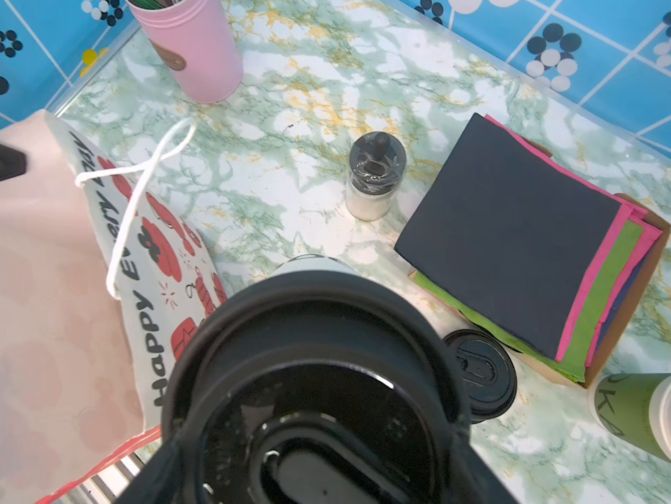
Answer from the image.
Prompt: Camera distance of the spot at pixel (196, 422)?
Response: 0.078 m

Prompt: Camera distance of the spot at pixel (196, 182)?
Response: 0.484 m

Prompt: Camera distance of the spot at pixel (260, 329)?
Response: 0.083 m

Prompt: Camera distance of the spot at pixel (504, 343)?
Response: 0.388 m

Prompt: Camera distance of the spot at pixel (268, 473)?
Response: 0.082 m

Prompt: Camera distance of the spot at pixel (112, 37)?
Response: 0.587 m

